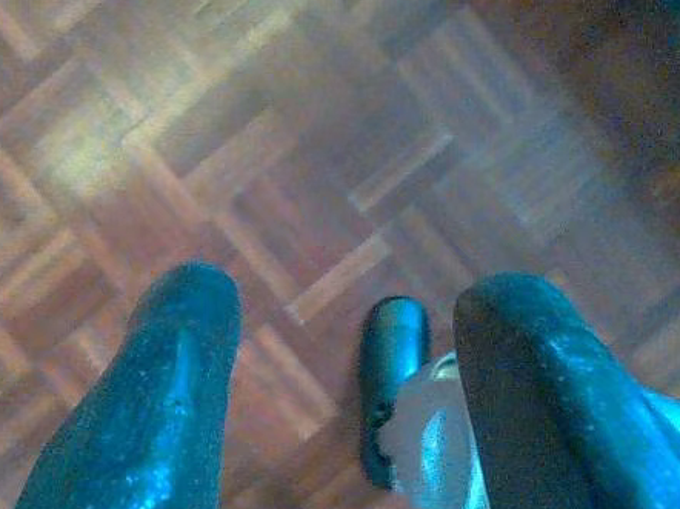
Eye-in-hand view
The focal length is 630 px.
What's the range from the camera to the floor at pixel (39,100)? Answer in a sentence. -> The camera sees the floor at pixel (39,100) at a depth of 657 mm.
Compute the depth of the surface at (14,96) in camera coordinates. Answer in a sentence. -> Along the camera's viewing axis, the surface at (14,96) is 656 mm out.
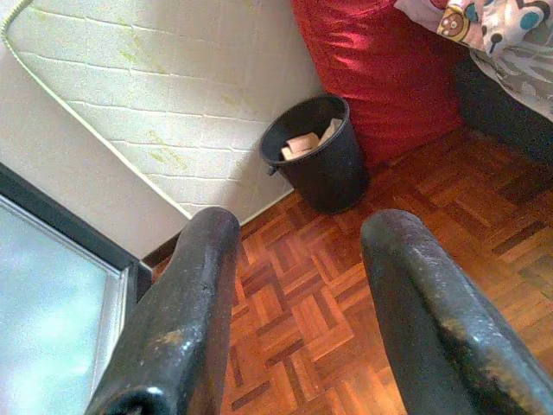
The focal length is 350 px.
What's the range from the camera to the surface at (516,210)? Answer in a sentence. -> The camera sees the surface at (516,210) at a depth of 834 mm.
Compute the depth of the surface at (218,142) in camera coordinates. Answer in a sentence. -> Along the camera's viewing axis, the surface at (218,142) is 1121 mm out.
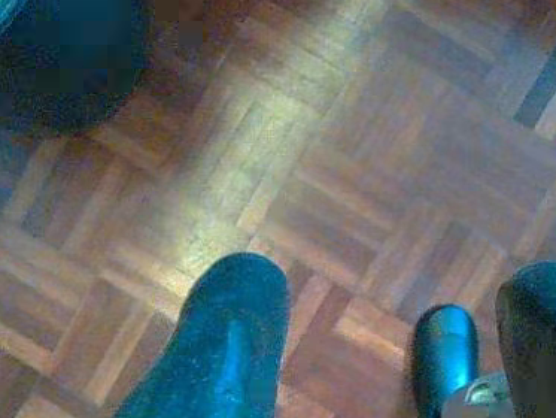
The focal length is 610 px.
What's the range from the camera to the parquet floor at pixel (361,126)? Answer in a sentence. -> The camera sees the parquet floor at pixel (361,126) at a depth of 664 mm.
Compute the depth of the surface at (292,58) in camera coordinates. Answer in a sentence. -> Along the camera's viewing axis, the surface at (292,58) is 676 mm out.
